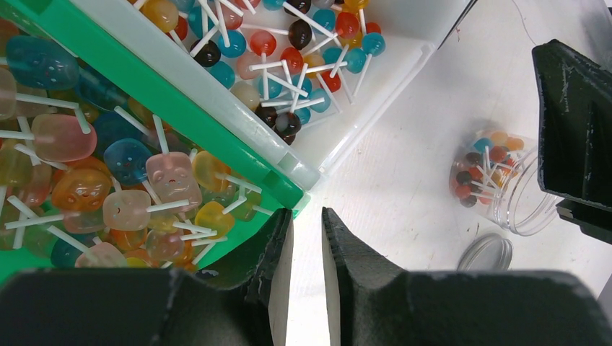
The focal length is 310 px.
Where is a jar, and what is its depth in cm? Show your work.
Pixel: (494, 187)
Edges: (486, 218), (531, 139)
Apparent span = sqrt((531 - 486)**2 + (218 - 139)**2) = 91 px
True span ~ 8.2 cm
Distance from the camera = focal length * true span / apparent span = 310 * 8.2 / 91 = 27.9 cm
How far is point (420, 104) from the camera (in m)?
0.253
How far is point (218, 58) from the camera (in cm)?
16.3
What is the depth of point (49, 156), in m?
0.133
